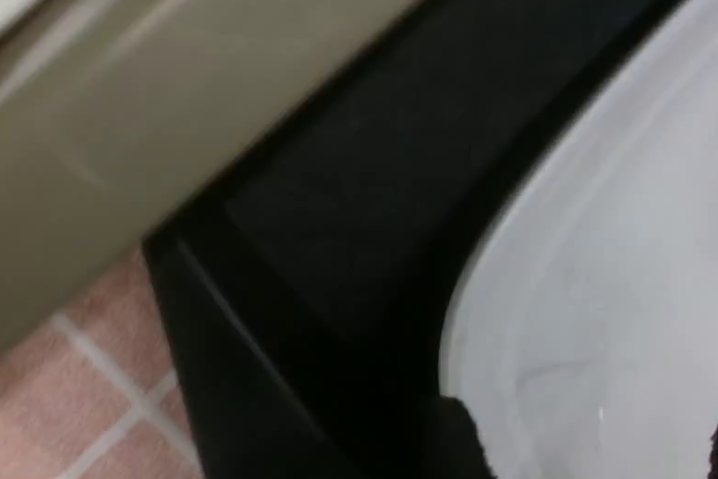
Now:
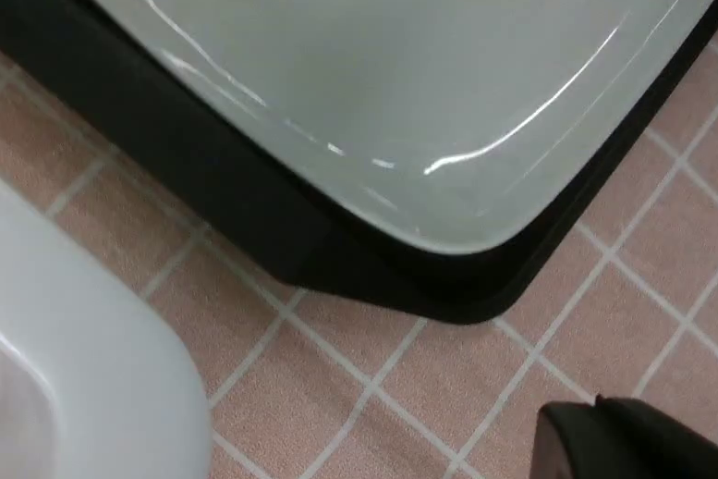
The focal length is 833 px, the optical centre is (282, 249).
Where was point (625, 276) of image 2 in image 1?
out of view
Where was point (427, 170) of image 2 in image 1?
out of view
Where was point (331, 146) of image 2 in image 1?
out of view
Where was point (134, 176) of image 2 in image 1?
out of view
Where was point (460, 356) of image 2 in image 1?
out of view
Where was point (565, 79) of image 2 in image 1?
out of view
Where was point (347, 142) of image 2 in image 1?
out of view
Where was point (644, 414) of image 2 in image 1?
on the gripper
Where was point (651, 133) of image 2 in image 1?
out of view
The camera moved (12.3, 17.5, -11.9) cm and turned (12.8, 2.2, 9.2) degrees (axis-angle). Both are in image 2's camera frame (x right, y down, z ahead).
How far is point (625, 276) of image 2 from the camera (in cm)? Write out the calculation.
Match in image 1: out of view, so can't triangulate
Depth by eye ≈ 30.9 cm
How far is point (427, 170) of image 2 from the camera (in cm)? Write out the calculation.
Match in image 1: out of view, so can't triangulate
Depth by eye ≈ 28.3 cm
